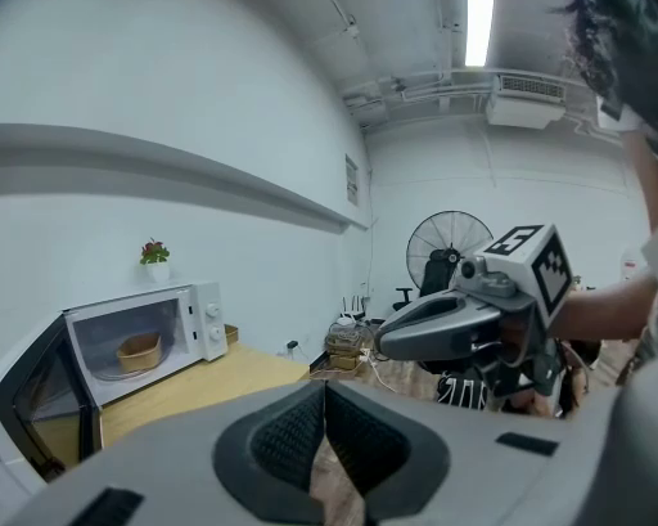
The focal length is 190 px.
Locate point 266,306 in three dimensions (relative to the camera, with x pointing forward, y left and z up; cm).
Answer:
(121.0, 40.9, -28.4)

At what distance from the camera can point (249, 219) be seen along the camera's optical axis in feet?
3.640

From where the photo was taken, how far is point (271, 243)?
1279 mm

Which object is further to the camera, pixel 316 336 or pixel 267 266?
pixel 316 336

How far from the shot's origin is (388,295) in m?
2.751

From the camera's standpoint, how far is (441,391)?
3.157 feet

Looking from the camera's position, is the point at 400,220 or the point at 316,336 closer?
the point at 316,336

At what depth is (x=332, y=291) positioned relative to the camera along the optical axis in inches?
80.83

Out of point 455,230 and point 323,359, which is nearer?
point 455,230

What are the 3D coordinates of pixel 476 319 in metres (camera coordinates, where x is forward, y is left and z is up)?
(0.133, -0.120, -0.043)

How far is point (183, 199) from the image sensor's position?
0.742 meters

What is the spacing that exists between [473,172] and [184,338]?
11.054 ft

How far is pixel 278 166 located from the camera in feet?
3.646

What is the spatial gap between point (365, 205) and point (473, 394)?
2.460 m

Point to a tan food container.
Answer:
(142, 354)

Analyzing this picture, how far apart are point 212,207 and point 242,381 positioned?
82.9 cm

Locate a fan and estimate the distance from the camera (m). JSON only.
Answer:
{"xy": [449, 247], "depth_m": 1.617}

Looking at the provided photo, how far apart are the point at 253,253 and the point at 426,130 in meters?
3.053

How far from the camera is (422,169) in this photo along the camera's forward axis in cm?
255.5
